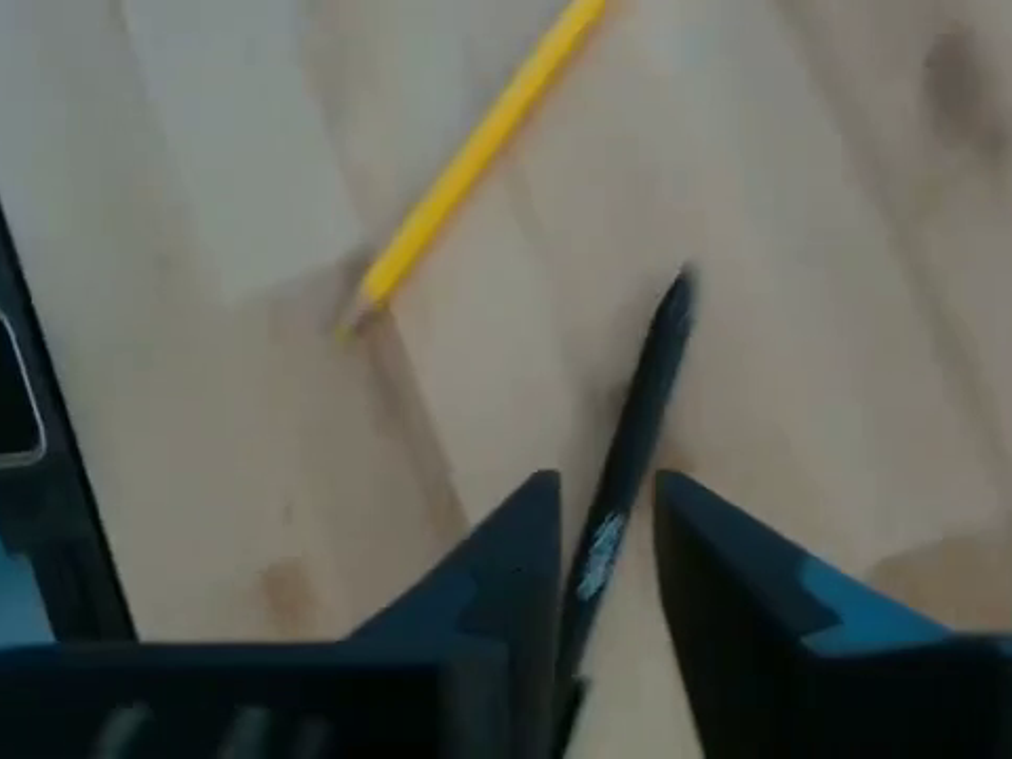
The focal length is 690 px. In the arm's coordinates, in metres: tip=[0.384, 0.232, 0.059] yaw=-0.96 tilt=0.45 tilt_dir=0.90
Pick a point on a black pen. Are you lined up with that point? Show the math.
Black pen: pixel (627, 433)
Where the gripper would land: (626, 474)
Offset right in the picture ≈ 0.000 m
Offset up in the picture ≈ 0.010 m
Picture right, in the arm's axes = (cos(yaw), sin(yaw)) = (cos(-0.96), sin(-0.96)) = (0.574, -0.819)
Picture up, in the arm's axes = (-sin(yaw), cos(yaw)) = (0.819, 0.574)
Move = offset right × picture right + offset up × picture up = 0.000 × (0.574, -0.819) + 0.010 × (0.819, 0.574) = (0.008, 0.006) m
Goal = tip + move = (0.384, 0.232) + (0.008, 0.006) = (0.392, 0.238) m
Length of the move = √(0.008² + 0.006²) = 0.010 m
Lined up (within 0.02 m)? 0.010 < 0.02, so yes
